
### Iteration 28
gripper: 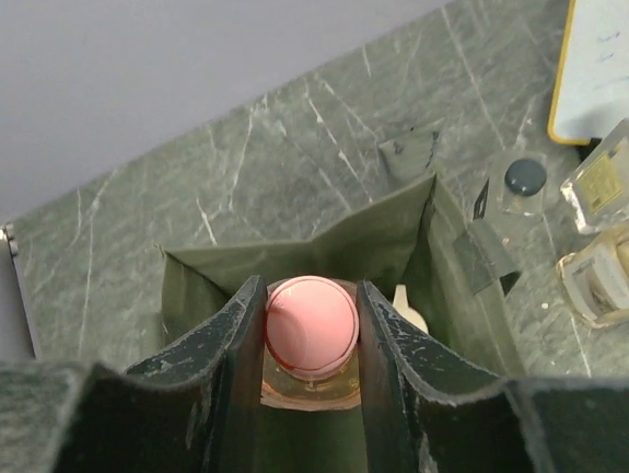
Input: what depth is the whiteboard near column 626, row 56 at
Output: The whiteboard near column 626, row 56 sits about 53 cm away.

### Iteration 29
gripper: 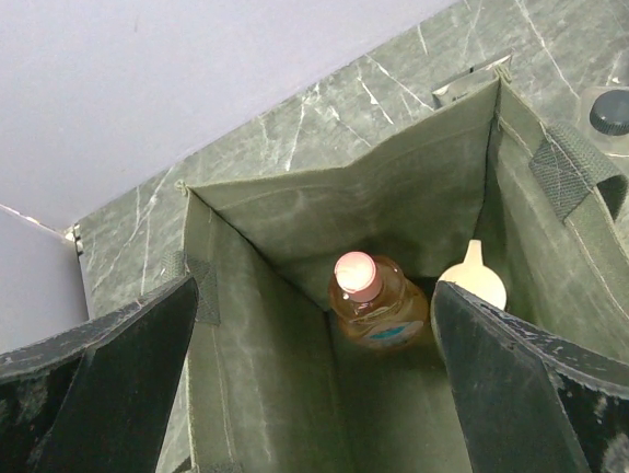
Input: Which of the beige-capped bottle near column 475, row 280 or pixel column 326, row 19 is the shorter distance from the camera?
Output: I'd say the beige-capped bottle near column 475, row 280.
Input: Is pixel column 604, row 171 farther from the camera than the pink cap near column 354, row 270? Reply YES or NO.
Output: NO
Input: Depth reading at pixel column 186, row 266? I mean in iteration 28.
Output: The depth is 31 cm.
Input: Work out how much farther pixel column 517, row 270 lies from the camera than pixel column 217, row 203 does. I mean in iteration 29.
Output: Just about 5 cm.

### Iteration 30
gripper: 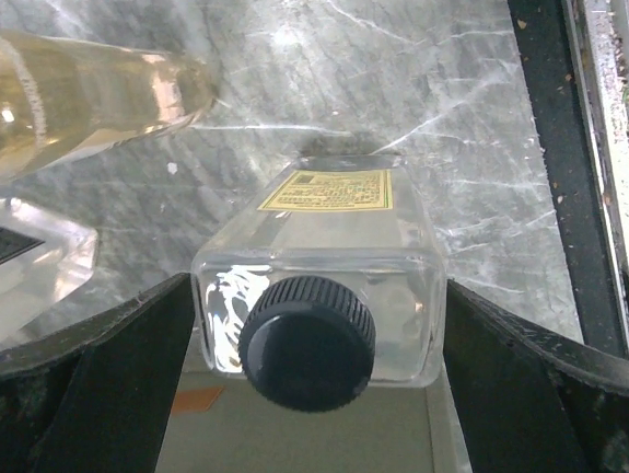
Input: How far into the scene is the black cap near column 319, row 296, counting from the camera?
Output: Estimated at 11 cm.
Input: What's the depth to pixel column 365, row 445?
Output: Its depth is about 24 cm.
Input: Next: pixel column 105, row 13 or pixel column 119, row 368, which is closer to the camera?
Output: I'd say pixel column 119, row 368.
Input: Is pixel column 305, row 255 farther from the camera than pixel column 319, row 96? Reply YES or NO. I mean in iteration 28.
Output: NO
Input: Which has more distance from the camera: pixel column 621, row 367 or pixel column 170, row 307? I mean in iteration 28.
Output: Probably pixel column 621, row 367.
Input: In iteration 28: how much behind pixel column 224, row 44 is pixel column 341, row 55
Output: Pixel column 341, row 55 is farther by 12 cm.
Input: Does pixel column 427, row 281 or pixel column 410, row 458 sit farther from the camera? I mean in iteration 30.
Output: The more distant is pixel column 410, row 458.
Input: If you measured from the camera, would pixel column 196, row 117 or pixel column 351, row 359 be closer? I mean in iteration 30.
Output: Pixel column 351, row 359, it seems.
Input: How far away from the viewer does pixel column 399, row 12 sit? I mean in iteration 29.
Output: It's roughly 63 cm from the lens.
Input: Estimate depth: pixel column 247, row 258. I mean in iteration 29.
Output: 31 cm, roughly.
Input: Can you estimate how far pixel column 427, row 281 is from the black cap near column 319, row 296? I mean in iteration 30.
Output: Roughly 3 cm.
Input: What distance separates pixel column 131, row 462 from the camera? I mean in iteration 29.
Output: It's roughly 11 cm from the lens.
